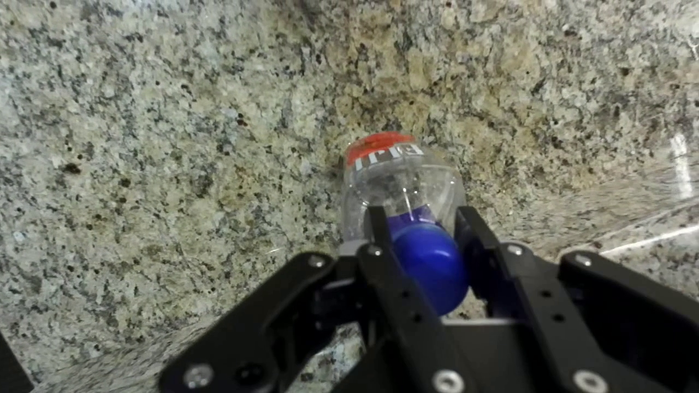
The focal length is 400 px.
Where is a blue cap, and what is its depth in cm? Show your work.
Position in the image: (426, 249)
Endpoints: (407, 227), (463, 299)
Apparent size = sqrt((463 - 407)^2 + (299 - 227)^2) = 91 px
Actual size ≈ 3.3 cm
Depth = focal length * actual size / apparent size = 400 * 3.3 / 91 = 14.5 cm
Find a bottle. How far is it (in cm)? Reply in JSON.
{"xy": [399, 179], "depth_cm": 19.8}
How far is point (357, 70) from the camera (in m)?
0.303
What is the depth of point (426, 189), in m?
0.191
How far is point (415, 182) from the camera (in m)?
0.195
